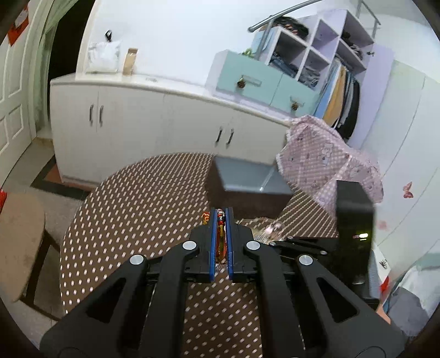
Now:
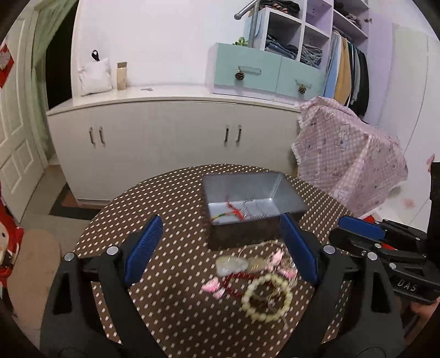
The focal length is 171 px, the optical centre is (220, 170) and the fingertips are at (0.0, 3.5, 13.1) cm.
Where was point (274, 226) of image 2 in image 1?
[265, 209]
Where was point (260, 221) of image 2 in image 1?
[259, 198]
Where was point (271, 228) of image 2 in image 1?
[262, 210]
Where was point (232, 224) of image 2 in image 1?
[239, 193]
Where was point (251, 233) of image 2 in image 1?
[247, 210]
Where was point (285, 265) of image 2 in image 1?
[275, 238]
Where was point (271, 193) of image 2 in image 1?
[263, 184]
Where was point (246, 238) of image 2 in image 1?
[243, 213]
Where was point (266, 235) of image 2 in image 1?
[259, 214]
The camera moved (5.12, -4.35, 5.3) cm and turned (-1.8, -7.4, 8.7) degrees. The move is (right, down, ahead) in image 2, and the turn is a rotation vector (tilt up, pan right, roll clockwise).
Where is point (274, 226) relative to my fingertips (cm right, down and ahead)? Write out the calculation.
In image 1: (265, 209)
Lens distortion: too large to triangulate
Depth by eye ~ 21.7 cm
Right of the camera ~ 7.4 cm
Down from the camera ~ 7.8 cm
From the fingertips = (right, down, depth) - fingertips = (7.4, 7.8, 21.7) - (0.0, 3.5, 13.1) = (7.4, 4.3, 8.6) cm
Between the fingers? no
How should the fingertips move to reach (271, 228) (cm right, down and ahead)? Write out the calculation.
In image 1: (262, 210)
Lens distortion: too large to triangulate
Depth by eye ~ 22.0 cm
Right of the camera ~ 7.0 cm
Down from the camera ~ 8.2 cm
From the fingertips = (right, down, depth) - fingertips = (7.0, 8.2, 22.0) - (0.0, 3.5, 13.1) = (7.0, 4.7, 8.9) cm
Between the fingers? no
